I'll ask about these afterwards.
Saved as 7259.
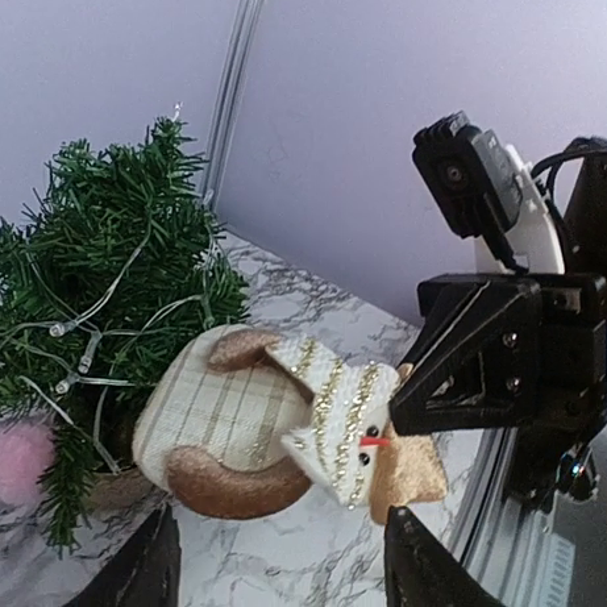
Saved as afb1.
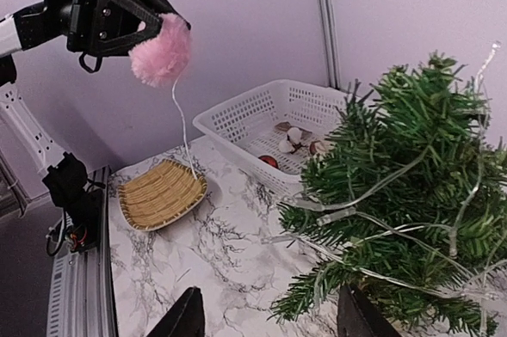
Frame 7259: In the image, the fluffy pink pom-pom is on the left.
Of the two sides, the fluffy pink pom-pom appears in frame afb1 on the left.
